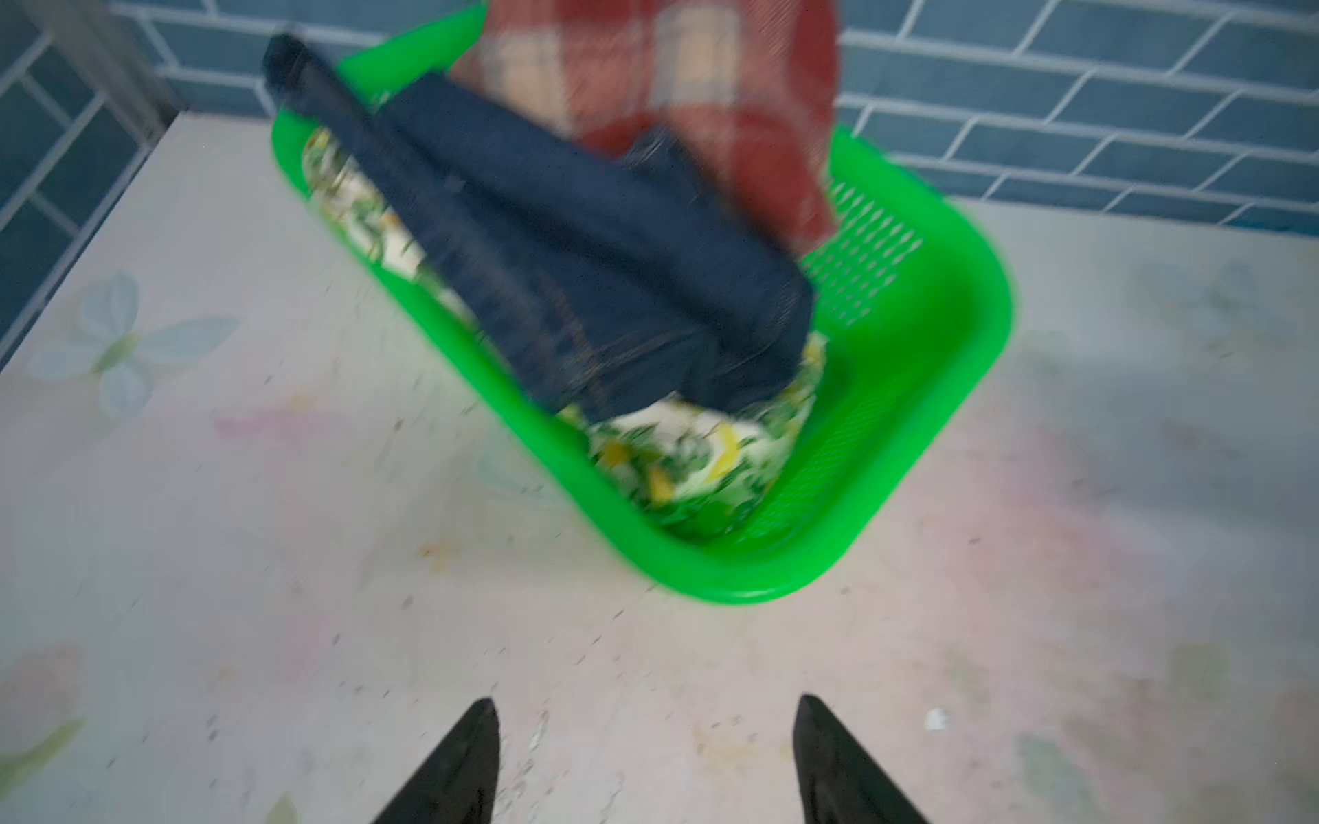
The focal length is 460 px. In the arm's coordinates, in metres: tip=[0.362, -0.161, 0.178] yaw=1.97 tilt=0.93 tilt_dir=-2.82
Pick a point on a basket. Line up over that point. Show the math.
Basket: at (914, 313)
Where the gripper would land: (603, 703)
Gap right in the image ≈ 0.185 m
Gap up in the image ≈ 0.202 m
Image right, in the arm's axes = (cos(yaw), sin(yaw)) = (cos(1.97), sin(1.97)) = (-0.389, 0.921)
Image up, in the arm's axes = (-sin(yaw), cos(yaw)) = (-0.921, -0.389)
Move = gap right * image right + gap up * image up = 0.185 * (-0.389, 0.921) + 0.202 * (-0.921, -0.389) = (-0.258, 0.092) m
Target = tip + move = (0.362, -0.161) + (-0.258, 0.092) = (0.104, -0.069) m
Length of the move = sqrt((-0.258)^2 + 0.092^2) = 0.274 m
Lined up before moving (within 0.02 m)? 0.274 >= 0.02, so no
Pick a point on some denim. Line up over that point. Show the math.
Denim: at (629, 301)
Where the gripper would land: (603, 703)
Gap right in the image ≈ 0.001 m
Gap up in the image ≈ 0.145 m
Image right, in the arm's axes = (cos(yaw), sin(yaw)) = (cos(1.97), sin(1.97)) = (-0.389, 0.921)
Image up, in the arm's axes = (-sin(yaw), cos(yaw)) = (-0.921, -0.389)
Move = gap right * image right + gap up * image up = 0.001 * (-0.389, 0.921) + 0.145 * (-0.921, -0.389) = (-0.134, -0.055) m
Target = tip + move = (0.362, -0.161) + (-0.134, -0.055) = (0.228, -0.216) m
Length of the move = sqrt((-0.134)^2 + (-0.055)^2) = 0.145 m
Lined up before moving (within 0.02 m)? 0.145 >= 0.02, so no
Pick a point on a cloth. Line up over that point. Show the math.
Cloth: at (725, 70)
Where the gripper would land: (603, 703)
Gap right in the image ≈ 0.043 m
Gap up in the image ≈ 0.249 m
Image right, in the arm's axes = (cos(yaw), sin(yaw)) = (cos(1.97), sin(1.97)) = (-0.389, 0.921)
Image up, in the arm's axes = (-sin(yaw), cos(yaw)) = (-0.921, -0.389)
Move = gap right * image right + gap up * image up = 0.043 * (-0.389, 0.921) + 0.249 * (-0.921, -0.389) = (-0.246, -0.057) m
Target = tip + move = (0.362, -0.161) + (-0.246, -0.057) = (0.116, -0.218) m
Length of the move = sqrt((-0.246)^2 + (-0.057)^2) = 0.253 m
Lined up before moving (within 0.02 m)? 0.253 >= 0.02, so no
